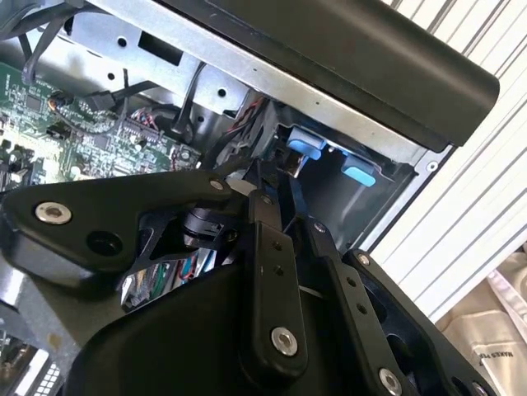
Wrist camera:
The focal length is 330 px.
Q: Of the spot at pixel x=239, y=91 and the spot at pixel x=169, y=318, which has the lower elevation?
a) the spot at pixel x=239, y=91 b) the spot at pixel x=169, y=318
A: a) the spot at pixel x=239, y=91
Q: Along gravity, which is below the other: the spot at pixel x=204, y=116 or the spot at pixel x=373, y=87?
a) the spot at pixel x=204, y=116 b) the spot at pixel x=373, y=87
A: a) the spot at pixel x=204, y=116
